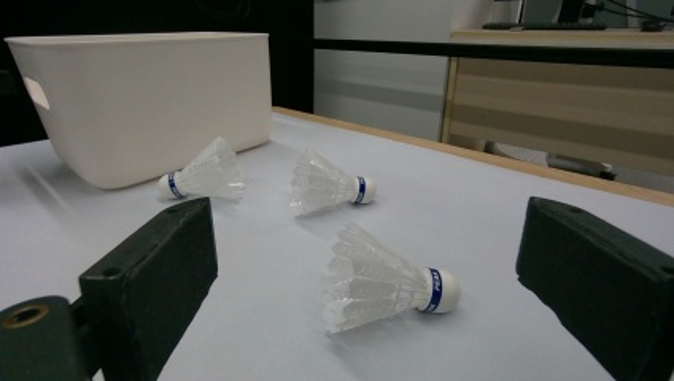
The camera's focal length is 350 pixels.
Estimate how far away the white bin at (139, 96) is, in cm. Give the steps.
Actual span ≈ 14.7 cm
Edges: (138, 35), (141, 180)
Apparent span = √((141 − 138)² + (180 − 35)²) = 145 px
Depth = focal length × actual span ÷ apparent span = 350 × 14.7 ÷ 145 = 35.5 cm
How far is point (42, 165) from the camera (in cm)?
43.4
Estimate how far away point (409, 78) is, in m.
1.55
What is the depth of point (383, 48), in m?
1.25
